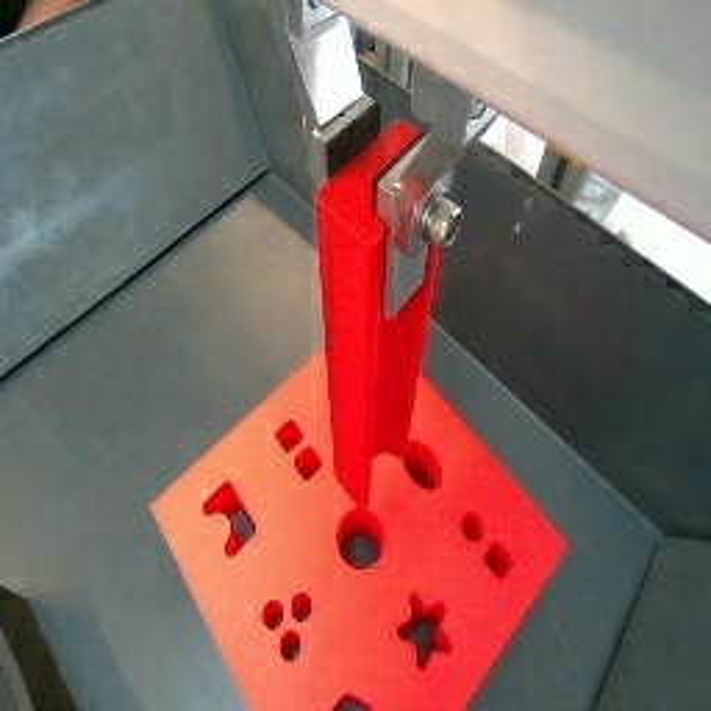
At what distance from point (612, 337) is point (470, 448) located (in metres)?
0.13

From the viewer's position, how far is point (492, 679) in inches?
13.17

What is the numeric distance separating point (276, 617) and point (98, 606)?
0.15 m

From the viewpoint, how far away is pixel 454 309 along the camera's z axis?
18.15 inches

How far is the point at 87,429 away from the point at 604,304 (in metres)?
0.47

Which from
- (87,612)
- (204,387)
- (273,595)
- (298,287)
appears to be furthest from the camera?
(298,287)

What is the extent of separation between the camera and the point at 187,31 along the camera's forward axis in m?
0.50

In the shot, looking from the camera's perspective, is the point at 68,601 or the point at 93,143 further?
the point at 93,143

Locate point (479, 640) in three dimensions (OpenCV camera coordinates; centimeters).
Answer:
(9.2, 14.9, 30.0)

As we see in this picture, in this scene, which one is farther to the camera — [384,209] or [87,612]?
[87,612]

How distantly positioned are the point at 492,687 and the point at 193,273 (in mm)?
431

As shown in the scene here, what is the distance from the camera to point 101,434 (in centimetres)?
41.4

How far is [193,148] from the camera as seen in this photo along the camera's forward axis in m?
0.52

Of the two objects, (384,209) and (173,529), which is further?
(173,529)

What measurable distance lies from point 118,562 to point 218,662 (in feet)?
0.36

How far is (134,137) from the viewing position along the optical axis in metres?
0.48

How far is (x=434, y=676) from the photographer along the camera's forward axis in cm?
29.0

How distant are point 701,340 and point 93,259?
0.56 m

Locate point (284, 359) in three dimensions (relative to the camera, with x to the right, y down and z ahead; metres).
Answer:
(-0.066, 0.003, 0.456)

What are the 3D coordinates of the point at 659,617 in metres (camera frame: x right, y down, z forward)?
(0.237, 0.150, 0.326)

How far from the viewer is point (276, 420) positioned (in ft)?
1.21

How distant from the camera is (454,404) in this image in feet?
1.44

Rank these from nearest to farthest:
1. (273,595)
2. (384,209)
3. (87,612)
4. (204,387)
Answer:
1. (384,209)
2. (273,595)
3. (87,612)
4. (204,387)
